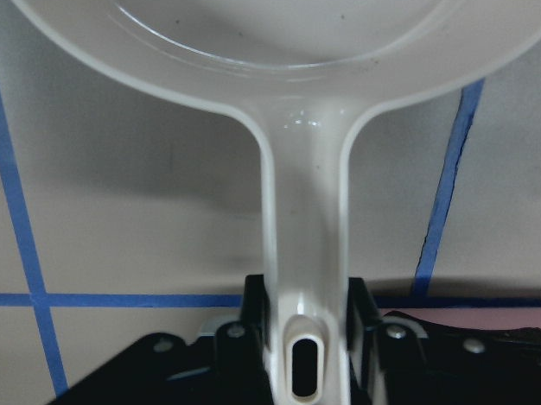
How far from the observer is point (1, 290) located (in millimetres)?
247

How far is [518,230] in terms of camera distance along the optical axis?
24.6 centimetres

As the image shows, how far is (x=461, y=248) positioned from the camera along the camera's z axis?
0.249 meters

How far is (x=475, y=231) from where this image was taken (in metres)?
0.245

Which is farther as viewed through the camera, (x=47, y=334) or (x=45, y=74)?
(x=47, y=334)

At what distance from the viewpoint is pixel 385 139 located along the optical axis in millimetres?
218

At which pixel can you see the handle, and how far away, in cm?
[304,218], 15.4 cm

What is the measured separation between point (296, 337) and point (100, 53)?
12.7 centimetres

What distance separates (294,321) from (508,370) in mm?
80

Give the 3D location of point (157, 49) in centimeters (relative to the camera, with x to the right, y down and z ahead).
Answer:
(-5.2, -7.1, 18.7)

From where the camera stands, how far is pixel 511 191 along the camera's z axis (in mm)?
234

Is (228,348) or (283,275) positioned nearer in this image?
(228,348)

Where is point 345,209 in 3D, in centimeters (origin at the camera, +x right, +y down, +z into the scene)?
(2.8, 0.3, 14.9)

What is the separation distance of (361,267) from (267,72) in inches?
5.15

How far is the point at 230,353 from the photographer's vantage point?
0.098 meters

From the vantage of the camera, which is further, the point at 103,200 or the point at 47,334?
the point at 47,334

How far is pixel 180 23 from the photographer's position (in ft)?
0.619

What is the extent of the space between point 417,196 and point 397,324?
5.42 inches
